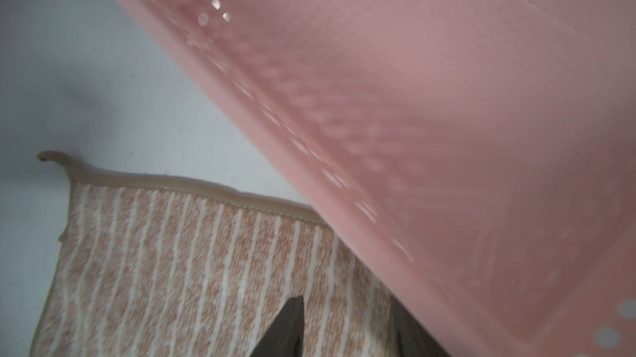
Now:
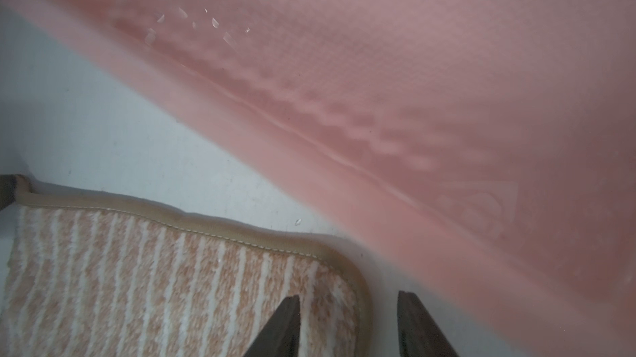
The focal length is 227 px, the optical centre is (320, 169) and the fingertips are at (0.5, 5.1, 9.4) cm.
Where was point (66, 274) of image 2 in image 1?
[123, 246]
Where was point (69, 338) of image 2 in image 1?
[127, 304]
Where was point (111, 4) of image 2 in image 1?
out of view
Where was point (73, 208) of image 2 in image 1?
[134, 187]
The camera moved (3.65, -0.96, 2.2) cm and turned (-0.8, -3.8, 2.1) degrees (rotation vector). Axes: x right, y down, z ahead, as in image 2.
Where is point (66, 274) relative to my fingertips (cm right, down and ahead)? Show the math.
In image 1: (123, 246)
Lens distortion: small
Without the rotation = (123, 246) rotated by (0.8, 3.8, -2.1) degrees = (151, 245)
Disparity in x = 151 − 66 = 85 px
Pixels from centre = 151 − 320 = -169 px
Depth = (focal length × move right − pixels from centre × move ahead) ÷ disparity = (227 × 3.65 − (-169) × 2.2) ÷ 85 = (828.55 − (-371.8)) ÷ 85 = 1200.35 ÷ 85 = 14.1 cm
Right of the camera ≈ -15.9 cm
Down from the camera ≈ 6.1 cm
Offset = (right, down, depth) − fingertips = (-15.9, 6.1, 14.1) − (0.5, 5.1, 9.4) = (-16.4, 1.0, 4.7) cm
If I closed now, would that point be between the fingertips? no
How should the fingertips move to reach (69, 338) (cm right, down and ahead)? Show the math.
In image 1: (127, 304)
Lens distortion: small
Without the rotation = (127, 304) rotated by (0.8, 3.8, -2.1) degrees = (158, 299)
Disparity in x = 158 − 69 = 89 px
Pixels from centre = 158 − 320 = -162 px
Depth = (focal length × move right − pixels from centre × move ahead) ÷ disparity = (227 × 3.65 − (-162) × 2.2) ÷ 89 = (828.55 − (-356.4)) ÷ 89 = 1184.95 ÷ 89 = 13.3 cm
Right of the camera ≈ -14.8 cm
Down from the camera ≈ 9.3 cm
Offset = (right, down, depth) − fingertips = (-14.8, 9.3, 13.3) − (0.5, 5.1, 9.4) = (-15.3, 4.2, 3.9) cm
If I closed now, would that point be between the fingertips? no
